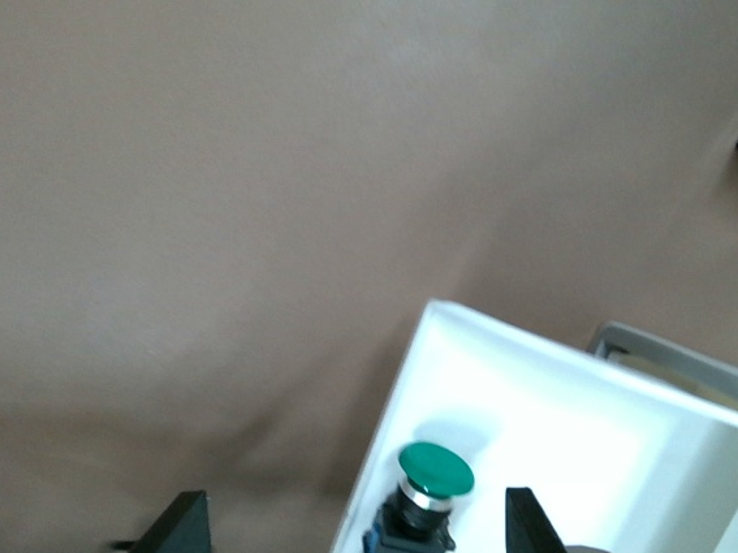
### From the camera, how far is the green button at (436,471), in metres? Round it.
The green button at (436,471) sits about 0.23 metres away.

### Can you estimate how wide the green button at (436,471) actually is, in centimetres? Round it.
roughly 3 centimetres

